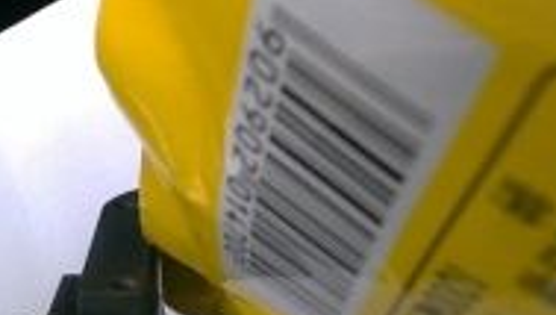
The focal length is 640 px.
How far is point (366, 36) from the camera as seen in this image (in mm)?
46

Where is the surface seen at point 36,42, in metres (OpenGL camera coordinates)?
(-0.138, 0.066, -0.358)

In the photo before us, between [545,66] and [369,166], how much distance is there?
0.015 metres

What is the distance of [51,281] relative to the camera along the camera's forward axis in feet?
0.840

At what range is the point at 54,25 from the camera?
0.364 metres

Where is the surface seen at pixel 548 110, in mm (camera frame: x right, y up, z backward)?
(16, 3, -42)

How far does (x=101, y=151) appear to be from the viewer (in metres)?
0.296

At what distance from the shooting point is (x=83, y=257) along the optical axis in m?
0.261

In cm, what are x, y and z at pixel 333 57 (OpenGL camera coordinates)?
(0.4, 0.7, -4.8)

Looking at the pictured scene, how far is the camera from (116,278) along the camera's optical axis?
8.1 cm

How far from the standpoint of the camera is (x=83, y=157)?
0.296 m

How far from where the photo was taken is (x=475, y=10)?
41 mm

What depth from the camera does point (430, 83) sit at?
0.045 m
